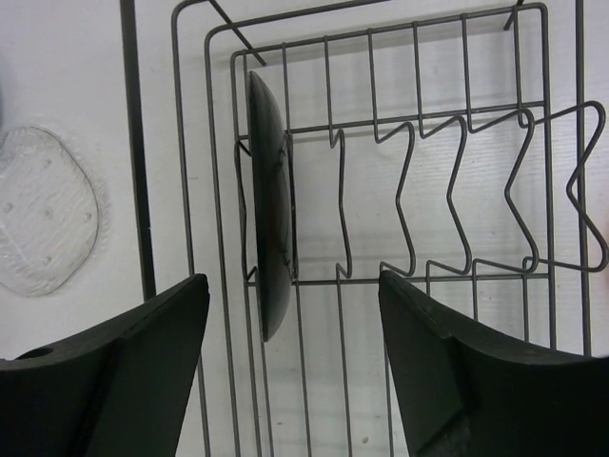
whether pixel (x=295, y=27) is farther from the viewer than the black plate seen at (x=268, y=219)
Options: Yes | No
Yes

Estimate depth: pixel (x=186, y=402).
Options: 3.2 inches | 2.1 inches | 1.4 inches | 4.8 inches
4.8 inches

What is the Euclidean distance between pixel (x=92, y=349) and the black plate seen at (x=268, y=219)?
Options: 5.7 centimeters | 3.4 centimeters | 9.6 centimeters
9.6 centimeters

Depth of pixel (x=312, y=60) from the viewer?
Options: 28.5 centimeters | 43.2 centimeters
28.5 centimeters

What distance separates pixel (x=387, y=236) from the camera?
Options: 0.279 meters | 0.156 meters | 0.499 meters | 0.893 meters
0.279 meters

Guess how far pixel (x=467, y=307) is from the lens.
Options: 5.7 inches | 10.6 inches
10.6 inches

